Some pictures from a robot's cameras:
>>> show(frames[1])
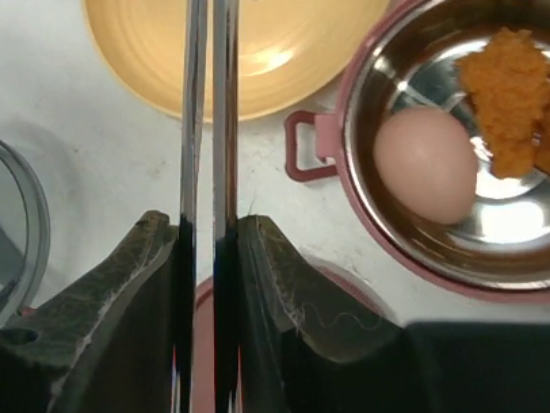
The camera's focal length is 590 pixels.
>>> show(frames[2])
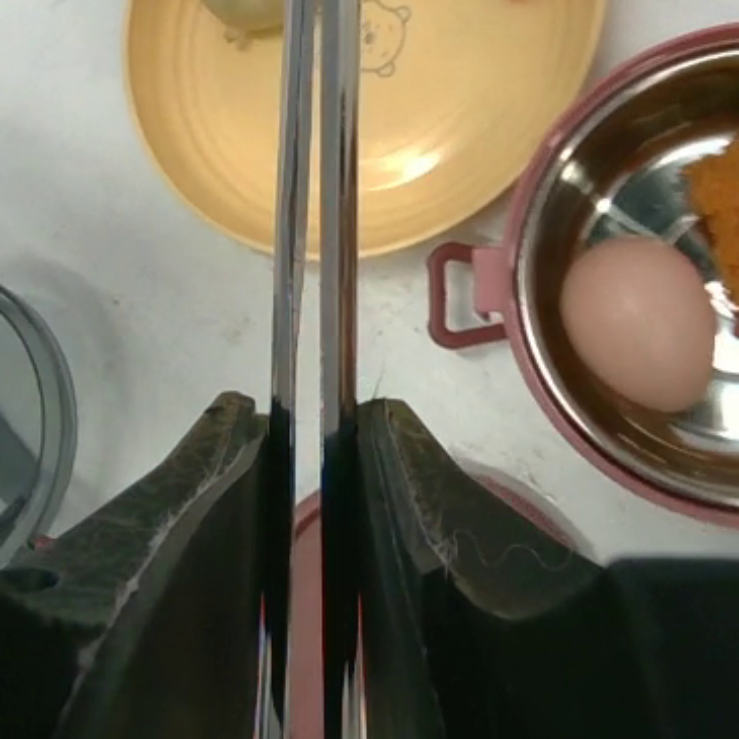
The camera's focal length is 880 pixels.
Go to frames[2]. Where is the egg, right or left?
right
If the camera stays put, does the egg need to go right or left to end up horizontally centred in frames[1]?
left
